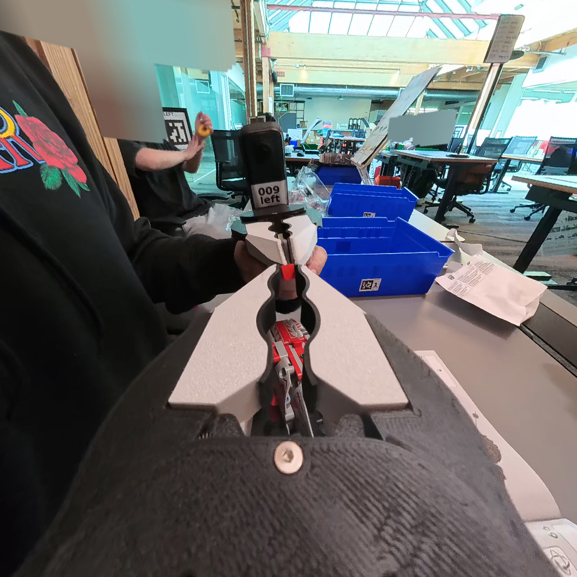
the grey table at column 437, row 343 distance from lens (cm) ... 39.4
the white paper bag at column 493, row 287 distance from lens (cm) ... 45.8
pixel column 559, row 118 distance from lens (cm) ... 449.5
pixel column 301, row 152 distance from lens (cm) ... 312.6
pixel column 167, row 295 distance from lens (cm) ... 35.0
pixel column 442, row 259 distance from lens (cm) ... 45.6
